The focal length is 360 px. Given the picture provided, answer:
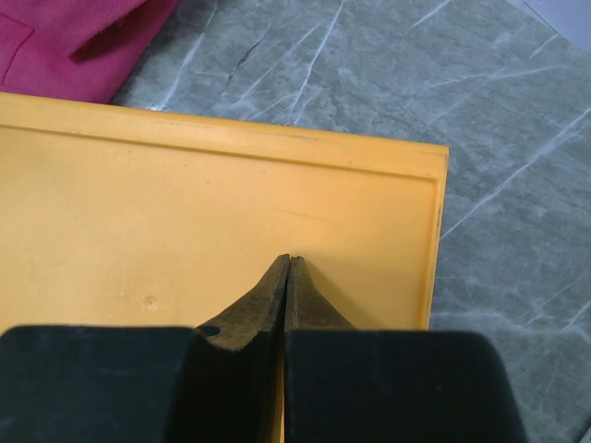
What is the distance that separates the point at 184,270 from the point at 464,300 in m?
0.231

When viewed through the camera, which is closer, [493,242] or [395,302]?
[395,302]

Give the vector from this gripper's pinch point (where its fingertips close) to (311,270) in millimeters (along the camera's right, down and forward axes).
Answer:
(9, 3, 2)

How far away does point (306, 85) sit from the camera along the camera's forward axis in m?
0.303

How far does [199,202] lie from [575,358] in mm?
315

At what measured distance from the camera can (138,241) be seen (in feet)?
0.506

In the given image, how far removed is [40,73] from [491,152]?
37.0 centimetres

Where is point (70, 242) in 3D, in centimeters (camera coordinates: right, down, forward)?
(-10.0, 1.0, 15.5)

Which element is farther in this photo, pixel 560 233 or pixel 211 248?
pixel 560 233

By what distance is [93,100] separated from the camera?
288 millimetres

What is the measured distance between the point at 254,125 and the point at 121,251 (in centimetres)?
7.8

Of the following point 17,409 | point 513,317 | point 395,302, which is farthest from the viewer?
point 513,317

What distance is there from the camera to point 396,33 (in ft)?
0.991

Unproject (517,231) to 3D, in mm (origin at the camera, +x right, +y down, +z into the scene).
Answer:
(174, 9, 292)

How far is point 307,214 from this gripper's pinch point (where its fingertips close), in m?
0.022

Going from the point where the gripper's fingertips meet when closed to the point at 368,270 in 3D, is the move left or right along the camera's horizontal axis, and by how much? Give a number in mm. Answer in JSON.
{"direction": "right", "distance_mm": 33}

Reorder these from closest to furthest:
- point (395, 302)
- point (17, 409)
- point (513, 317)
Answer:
point (17, 409) → point (395, 302) → point (513, 317)

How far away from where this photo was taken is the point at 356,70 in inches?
11.88

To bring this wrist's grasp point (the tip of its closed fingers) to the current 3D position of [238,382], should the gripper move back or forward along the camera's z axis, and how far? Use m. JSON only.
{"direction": "back", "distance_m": 0.099}

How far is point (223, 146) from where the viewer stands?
0.500ft

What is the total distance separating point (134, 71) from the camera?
30.8cm

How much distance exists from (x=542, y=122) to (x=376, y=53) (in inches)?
5.81

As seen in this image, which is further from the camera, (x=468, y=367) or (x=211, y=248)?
(x=211, y=248)

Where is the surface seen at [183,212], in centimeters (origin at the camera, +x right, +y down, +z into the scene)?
(-5.1, -0.3, 15.5)

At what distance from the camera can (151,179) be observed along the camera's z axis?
156mm

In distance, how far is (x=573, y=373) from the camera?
0.936ft
